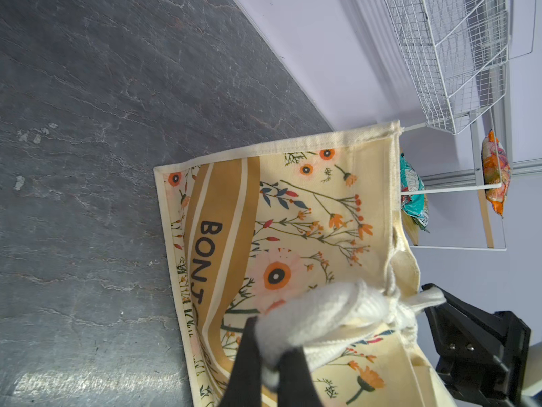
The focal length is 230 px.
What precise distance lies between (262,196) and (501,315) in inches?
12.47

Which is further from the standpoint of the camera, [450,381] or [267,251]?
[450,381]

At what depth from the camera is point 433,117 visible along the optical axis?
503mm

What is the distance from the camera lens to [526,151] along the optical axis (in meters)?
0.704

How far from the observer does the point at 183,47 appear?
1.242 feet

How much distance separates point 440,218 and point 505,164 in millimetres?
399

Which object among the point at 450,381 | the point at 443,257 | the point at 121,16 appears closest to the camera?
the point at 450,381

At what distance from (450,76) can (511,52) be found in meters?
0.098

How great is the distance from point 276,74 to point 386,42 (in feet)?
0.847

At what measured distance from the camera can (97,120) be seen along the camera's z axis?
0.281m

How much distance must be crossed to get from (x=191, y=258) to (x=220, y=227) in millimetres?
43

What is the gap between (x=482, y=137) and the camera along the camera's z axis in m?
0.610

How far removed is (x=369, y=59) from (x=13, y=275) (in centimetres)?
72.8

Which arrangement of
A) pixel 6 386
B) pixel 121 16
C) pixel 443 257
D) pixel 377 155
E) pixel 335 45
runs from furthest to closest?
pixel 443 257
pixel 335 45
pixel 121 16
pixel 6 386
pixel 377 155

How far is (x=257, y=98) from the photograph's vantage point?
501 mm

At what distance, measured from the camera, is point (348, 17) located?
19.48 inches

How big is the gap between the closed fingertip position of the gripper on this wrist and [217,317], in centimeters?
11.5

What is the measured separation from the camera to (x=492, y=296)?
28.13 inches

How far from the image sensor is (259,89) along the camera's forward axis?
508 mm

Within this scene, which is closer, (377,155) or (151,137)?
(377,155)

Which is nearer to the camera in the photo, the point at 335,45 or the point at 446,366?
the point at 446,366

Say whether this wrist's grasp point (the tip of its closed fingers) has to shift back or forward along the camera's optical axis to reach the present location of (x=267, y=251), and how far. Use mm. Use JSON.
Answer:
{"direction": "forward", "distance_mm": 99}

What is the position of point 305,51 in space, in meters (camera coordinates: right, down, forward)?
(0.085, -0.357, 0.572)

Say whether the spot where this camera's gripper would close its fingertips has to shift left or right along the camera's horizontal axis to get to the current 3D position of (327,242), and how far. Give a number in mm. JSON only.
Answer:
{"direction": "right", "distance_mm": 48}

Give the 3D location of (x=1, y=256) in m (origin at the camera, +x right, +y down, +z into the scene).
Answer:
(-0.267, 0.049, 0.216)

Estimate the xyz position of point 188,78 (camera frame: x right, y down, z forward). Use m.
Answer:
(-0.141, -0.199, 0.382)

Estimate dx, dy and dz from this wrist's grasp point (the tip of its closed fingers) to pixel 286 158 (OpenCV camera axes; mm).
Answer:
(17, -86, 103)
